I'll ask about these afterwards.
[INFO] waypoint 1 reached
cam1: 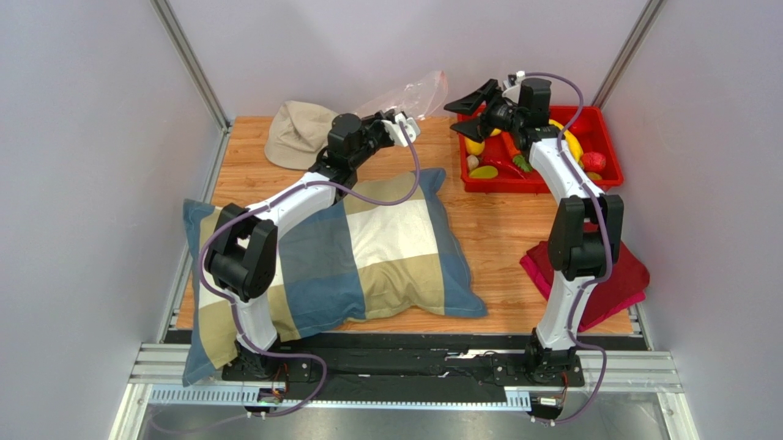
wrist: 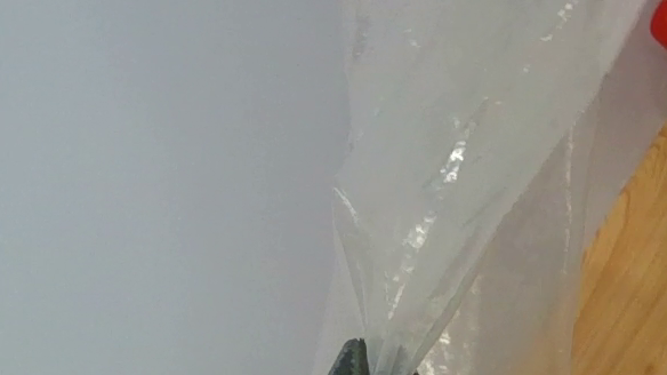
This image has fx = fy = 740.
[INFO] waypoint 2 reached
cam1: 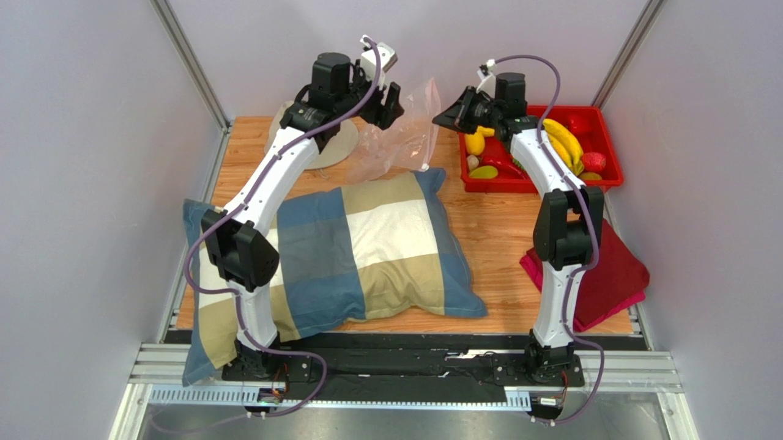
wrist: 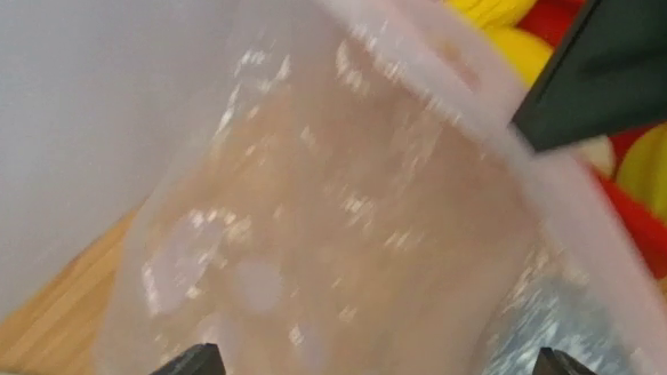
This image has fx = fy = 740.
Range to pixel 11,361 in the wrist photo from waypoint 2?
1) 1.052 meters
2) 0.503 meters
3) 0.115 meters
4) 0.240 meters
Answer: 2)
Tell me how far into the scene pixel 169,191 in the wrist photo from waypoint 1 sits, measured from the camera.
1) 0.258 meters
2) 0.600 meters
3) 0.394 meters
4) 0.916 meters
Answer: 3)
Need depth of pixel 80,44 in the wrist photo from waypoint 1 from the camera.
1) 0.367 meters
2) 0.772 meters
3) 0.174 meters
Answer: 1)
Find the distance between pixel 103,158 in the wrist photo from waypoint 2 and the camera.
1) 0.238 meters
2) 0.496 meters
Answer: 2)
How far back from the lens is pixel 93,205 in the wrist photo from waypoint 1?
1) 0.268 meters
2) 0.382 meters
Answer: 2)
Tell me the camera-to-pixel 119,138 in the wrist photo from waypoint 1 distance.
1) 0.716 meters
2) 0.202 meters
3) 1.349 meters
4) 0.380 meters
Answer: 4)
